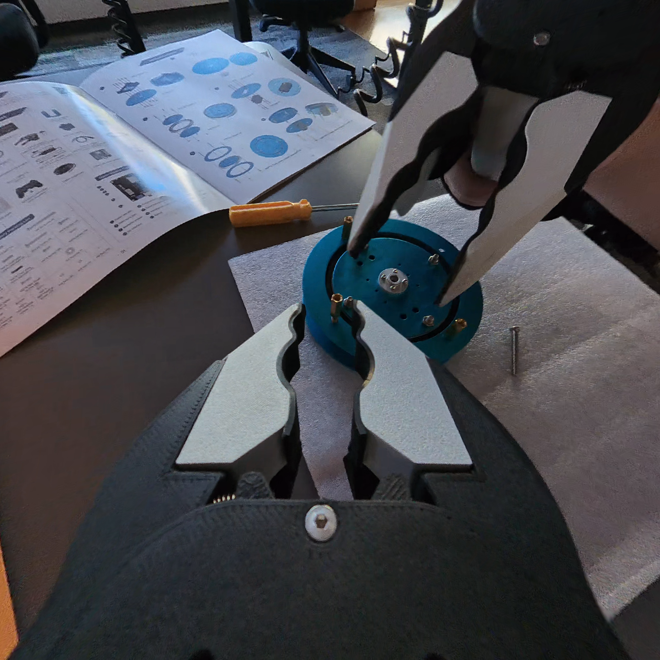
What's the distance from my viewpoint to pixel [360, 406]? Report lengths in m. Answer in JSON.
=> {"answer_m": 0.078}
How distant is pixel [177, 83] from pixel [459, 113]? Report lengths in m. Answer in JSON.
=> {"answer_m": 0.372}
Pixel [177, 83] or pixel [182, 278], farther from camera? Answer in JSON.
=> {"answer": "pixel [177, 83]"}
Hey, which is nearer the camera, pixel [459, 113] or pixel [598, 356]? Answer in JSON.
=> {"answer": "pixel [459, 113]"}
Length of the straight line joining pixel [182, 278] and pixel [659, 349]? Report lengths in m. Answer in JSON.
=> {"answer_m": 0.354}
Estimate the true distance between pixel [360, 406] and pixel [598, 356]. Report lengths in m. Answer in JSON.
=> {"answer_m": 0.213}
